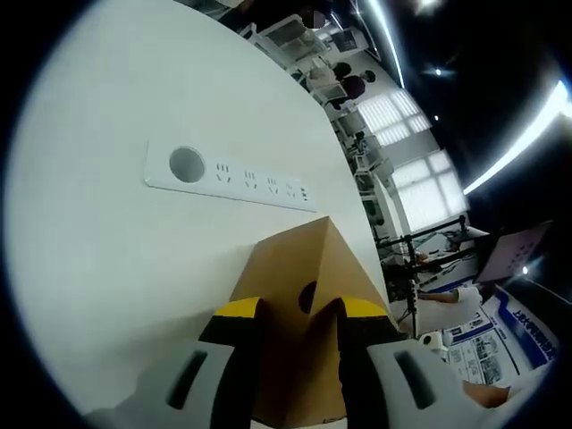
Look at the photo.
measured depth of the surface at (293, 140) ... 40.0cm
distance camera to the surface at (382, 180) ... 251.7cm
point-to-point distance the surface at (311, 275)–the surface at (382, 180) ... 276.0cm
the surface at (311, 275) z distance from camera ... 11.8cm
